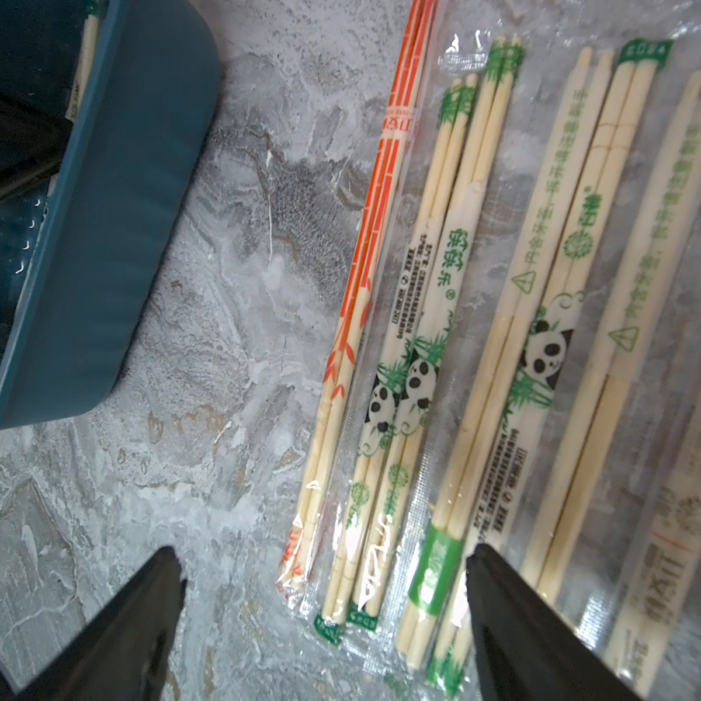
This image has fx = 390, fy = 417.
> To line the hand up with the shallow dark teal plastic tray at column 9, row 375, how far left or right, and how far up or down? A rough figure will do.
14 cm left, then 0 cm up.
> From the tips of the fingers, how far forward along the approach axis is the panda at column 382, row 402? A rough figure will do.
6 cm.
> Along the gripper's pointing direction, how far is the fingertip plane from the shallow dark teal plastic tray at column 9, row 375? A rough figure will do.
8 cm.
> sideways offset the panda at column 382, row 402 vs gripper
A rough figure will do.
2 cm right.
